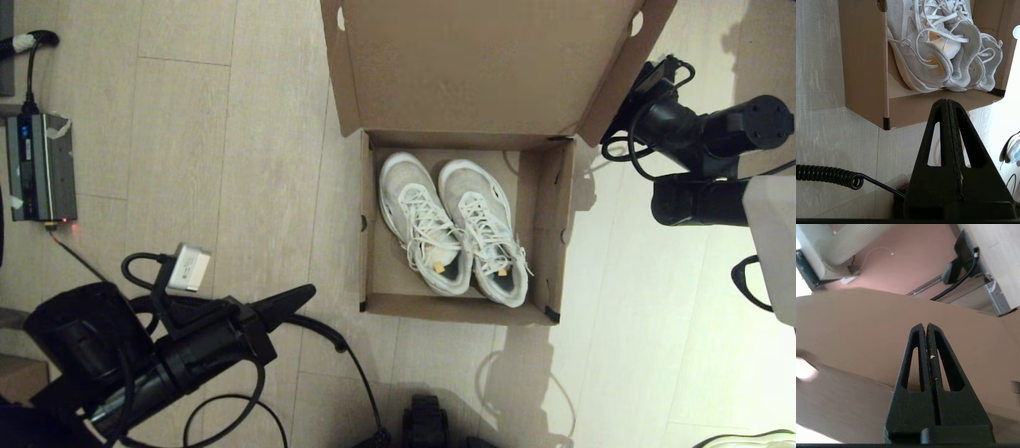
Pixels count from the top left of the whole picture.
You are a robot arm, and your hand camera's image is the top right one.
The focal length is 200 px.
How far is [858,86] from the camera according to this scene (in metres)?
0.259

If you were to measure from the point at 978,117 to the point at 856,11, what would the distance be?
1.530 feet

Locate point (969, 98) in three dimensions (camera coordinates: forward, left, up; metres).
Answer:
(0.373, -0.117, 0.025)

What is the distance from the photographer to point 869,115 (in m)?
0.249

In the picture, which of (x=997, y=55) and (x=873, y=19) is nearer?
(x=873, y=19)

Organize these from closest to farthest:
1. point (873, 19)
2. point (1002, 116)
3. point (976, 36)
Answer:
point (873, 19) → point (976, 36) → point (1002, 116)

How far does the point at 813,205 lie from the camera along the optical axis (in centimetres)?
32.2

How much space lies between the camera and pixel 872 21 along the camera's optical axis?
206 millimetres

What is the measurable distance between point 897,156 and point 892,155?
1.3 centimetres

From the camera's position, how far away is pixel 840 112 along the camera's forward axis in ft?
1.011

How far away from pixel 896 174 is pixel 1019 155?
0.611 metres

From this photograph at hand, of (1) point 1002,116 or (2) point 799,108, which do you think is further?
(1) point 1002,116

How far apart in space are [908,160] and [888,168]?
5.0cm

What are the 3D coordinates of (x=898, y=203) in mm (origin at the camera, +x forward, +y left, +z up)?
(405, 17, -184)

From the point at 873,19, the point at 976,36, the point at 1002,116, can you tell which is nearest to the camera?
the point at 873,19

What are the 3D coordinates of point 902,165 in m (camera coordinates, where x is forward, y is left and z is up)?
(0.423, 0.011, -0.113)

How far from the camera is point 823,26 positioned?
10.44 inches

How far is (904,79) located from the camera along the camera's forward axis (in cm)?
33.1

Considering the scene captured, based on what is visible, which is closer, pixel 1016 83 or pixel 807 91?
pixel 807 91

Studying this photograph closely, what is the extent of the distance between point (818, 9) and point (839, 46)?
0.156 feet

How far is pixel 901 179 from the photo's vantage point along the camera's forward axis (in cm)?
43.0

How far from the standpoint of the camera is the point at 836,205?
1.135 feet

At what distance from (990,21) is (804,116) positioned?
380 millimetres
